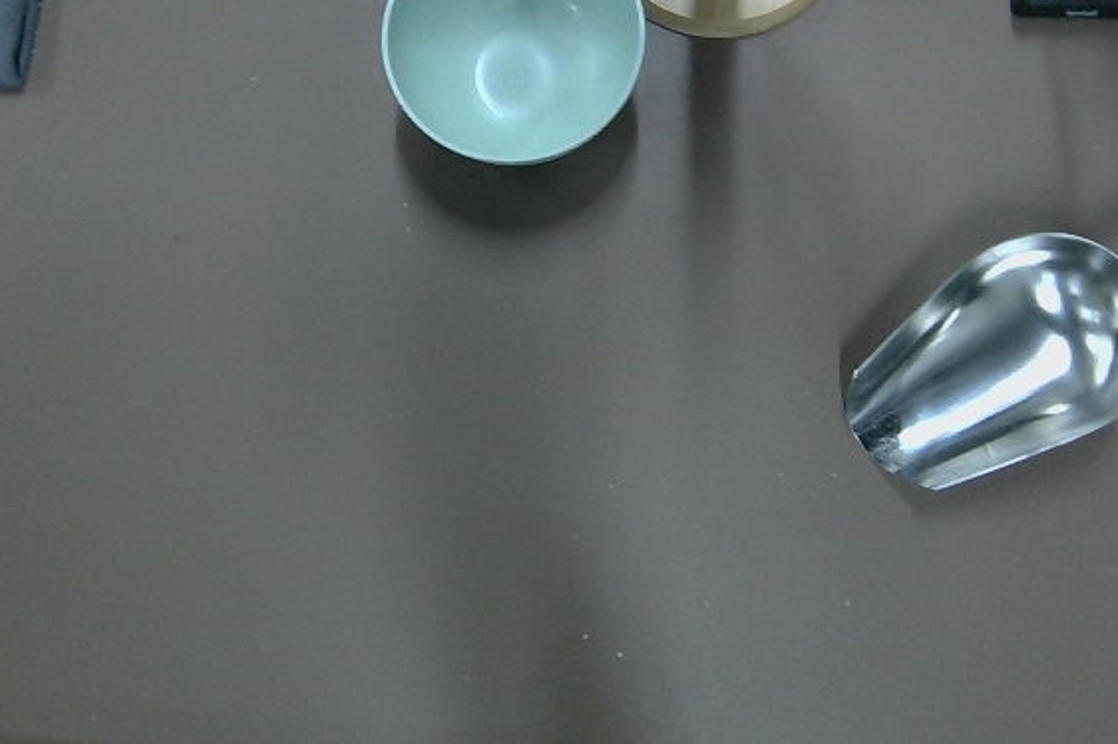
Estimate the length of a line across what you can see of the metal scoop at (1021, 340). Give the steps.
Real size ~ 10.0 cm
Endpoints: (985, 251), (1063, 445)
Size in pixels = sqrt((1063 - 985)**2 + (445 - 251)**2) = 209 px
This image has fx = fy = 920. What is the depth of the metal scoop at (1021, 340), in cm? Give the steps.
Depth = focal length * real size / size in pixels = 920 * 10.0 / 209 = 44.0 cm
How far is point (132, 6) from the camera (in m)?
0.545
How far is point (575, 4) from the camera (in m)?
0.501
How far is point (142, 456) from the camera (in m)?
0.501
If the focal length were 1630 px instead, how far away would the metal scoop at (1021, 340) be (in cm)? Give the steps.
Depth = focal length * real size / size in pixels = 1630 * 10.0 / 209 = 78.0 cm
